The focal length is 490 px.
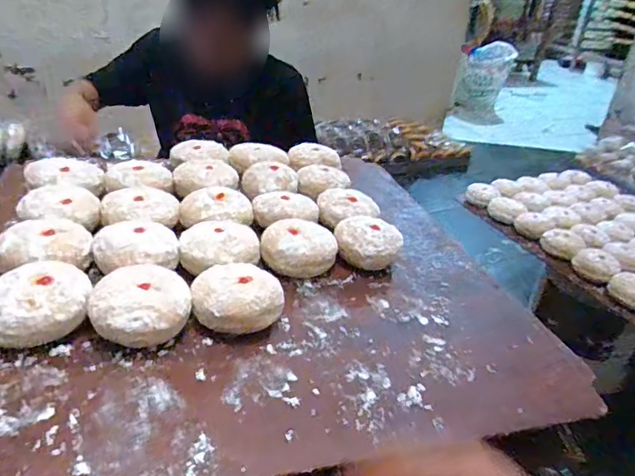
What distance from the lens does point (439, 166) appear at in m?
2.357

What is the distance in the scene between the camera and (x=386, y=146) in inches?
90.94

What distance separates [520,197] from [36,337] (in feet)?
3.823

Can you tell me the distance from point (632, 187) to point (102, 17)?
241.7 cm

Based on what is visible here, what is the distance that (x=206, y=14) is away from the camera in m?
1.047

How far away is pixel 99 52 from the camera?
82.09 inches

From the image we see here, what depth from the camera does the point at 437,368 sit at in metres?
0.473

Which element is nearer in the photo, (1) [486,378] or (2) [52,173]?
(1) [486,378]

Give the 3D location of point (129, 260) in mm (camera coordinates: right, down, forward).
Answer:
(-189, 22, 489)

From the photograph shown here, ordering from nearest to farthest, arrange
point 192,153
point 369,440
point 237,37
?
1. point 369,440
2. point 192,153
3. point 237,37

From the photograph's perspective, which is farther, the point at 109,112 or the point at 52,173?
the point at 109,112

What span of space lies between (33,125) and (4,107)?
0.398 ft

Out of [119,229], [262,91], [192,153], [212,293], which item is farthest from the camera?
[262,91]

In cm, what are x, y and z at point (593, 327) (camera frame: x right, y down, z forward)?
(63.2, 20.4, 112.3)

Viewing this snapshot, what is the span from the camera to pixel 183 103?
1.242 meters

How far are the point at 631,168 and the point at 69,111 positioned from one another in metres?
2.090

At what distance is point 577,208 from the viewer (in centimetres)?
121.3

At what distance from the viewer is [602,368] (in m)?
1.190

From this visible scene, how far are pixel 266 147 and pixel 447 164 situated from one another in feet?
5.651

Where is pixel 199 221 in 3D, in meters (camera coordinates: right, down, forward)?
(-0.141, -0.020, 0.584)

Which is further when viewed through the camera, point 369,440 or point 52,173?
point 52,173

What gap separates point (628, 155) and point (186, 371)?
239.9cm

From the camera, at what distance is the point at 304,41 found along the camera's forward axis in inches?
96.14
